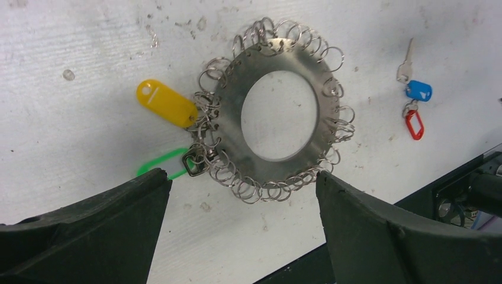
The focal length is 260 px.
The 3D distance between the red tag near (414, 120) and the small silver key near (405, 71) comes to 6.8 centimeters.
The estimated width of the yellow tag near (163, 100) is 2.1 centimeters.
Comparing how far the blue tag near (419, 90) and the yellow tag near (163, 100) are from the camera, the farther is the blue tag.
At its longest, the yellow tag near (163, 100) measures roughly 4.9 centimeters.
